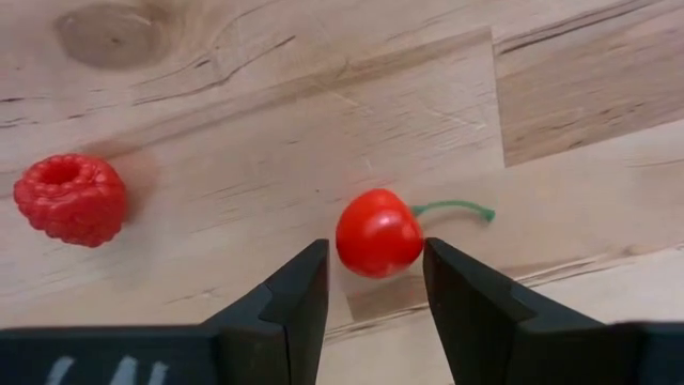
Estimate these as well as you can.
If the gripper's fingertips can go 4.6 centimetres, is the red raspberry seen at (71,200) too far away to reach in a straight line?
a. Yes
b. No

a.

To place the red raspberry seen at (71,200) at the red cherry seen at (378,232), which direction across the image would it travel, left or right?
a. right
b. left

a.

